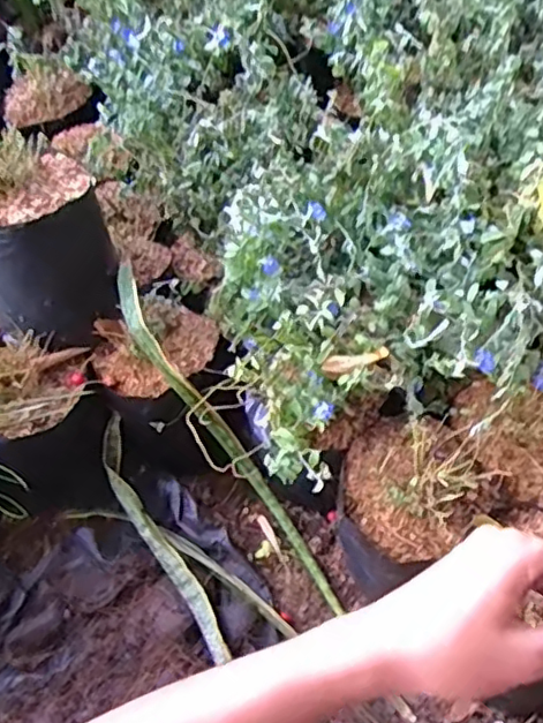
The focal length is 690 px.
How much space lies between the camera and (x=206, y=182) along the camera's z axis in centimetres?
86.3

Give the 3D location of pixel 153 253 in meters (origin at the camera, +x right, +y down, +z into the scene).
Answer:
(-0.152, -0.140, 0.911)

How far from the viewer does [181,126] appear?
0.95 metres

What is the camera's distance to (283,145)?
0.82 m

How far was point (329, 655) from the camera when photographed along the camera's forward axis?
0.29 meters

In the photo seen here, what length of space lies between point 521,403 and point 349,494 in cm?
18.9

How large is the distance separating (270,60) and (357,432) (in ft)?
1.69

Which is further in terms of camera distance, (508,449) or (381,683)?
(508,449)

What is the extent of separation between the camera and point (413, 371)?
0.67m

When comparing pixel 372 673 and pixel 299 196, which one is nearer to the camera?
pixel 372 673

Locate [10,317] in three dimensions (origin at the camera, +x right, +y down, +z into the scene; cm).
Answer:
(-28.5, -4.7, 77.3)

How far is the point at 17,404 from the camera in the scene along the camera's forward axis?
755 millimetres

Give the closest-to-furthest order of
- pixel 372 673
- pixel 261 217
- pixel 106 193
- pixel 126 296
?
pixel 372 673 < pixel 261 217 < pixel 126 296 < pixel 106 193

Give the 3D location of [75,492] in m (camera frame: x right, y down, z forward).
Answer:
(-0.241, 0.162, 0.857)

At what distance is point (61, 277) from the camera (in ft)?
2.43

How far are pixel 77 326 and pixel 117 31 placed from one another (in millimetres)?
466

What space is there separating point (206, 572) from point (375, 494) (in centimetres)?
24.0

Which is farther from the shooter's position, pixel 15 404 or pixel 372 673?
pixel 15 404

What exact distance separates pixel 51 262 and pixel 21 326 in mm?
91

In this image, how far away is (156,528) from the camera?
2.595 ft

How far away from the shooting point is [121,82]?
36.13 inches

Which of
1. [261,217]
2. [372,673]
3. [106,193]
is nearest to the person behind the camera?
[372,673]

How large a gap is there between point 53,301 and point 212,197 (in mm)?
240
